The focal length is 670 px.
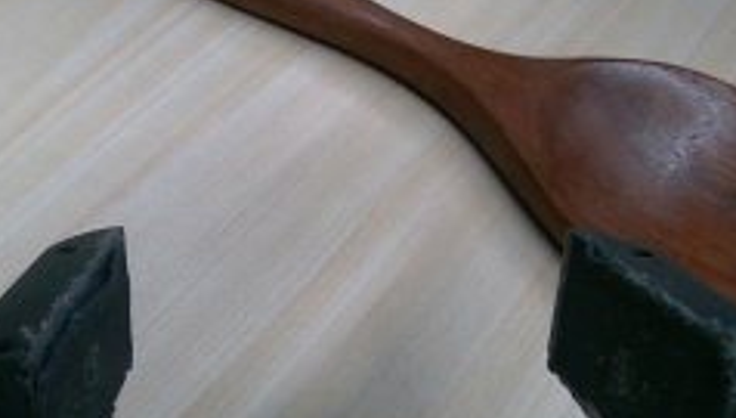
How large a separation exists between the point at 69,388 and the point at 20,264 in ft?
0.253

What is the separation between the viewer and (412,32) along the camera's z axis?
0.179 metres

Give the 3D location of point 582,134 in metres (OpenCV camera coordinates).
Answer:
(0.053, -0.018, 0.175)

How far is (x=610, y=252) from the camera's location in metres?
0.093

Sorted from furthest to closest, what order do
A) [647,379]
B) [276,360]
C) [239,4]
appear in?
[239,4] → [276,360] → [647,379]

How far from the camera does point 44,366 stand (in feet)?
0.213

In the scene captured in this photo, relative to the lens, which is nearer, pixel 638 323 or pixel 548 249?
pixel 638 323

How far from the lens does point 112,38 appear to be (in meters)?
0.172

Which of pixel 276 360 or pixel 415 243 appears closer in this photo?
pixel 276 360

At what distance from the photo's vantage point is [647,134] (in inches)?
7.14

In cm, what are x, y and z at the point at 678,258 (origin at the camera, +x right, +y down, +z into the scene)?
(7.2, 1.2, 16.7)

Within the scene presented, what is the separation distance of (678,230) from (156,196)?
0.409 feet

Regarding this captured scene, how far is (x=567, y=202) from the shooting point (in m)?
0.165

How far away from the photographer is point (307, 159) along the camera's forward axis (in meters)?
0.166

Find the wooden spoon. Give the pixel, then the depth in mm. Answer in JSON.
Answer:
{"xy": [623, 140], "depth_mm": 179}

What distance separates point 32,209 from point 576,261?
0.372 ft

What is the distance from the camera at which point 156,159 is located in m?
0.156

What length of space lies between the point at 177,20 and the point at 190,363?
0.317ft
